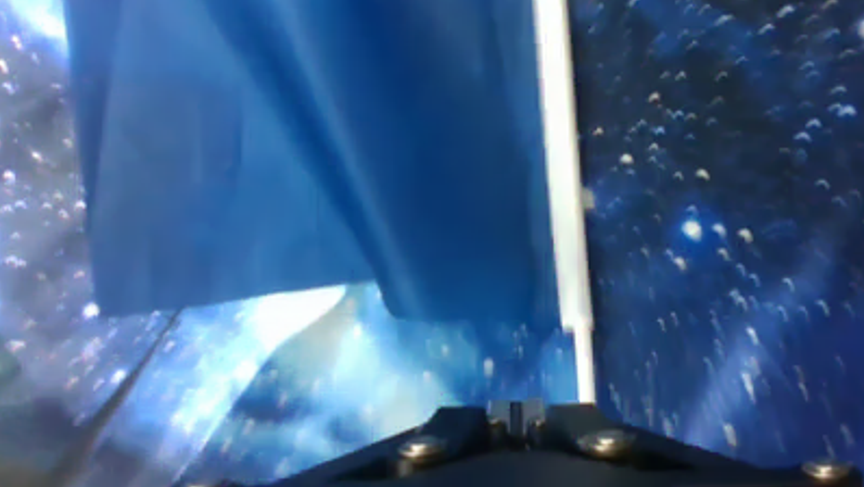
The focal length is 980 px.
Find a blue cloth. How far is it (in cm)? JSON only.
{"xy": [302, 51], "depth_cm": 30.5}
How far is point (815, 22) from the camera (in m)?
0.32
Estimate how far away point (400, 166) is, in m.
0.32
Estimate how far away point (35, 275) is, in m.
0.34
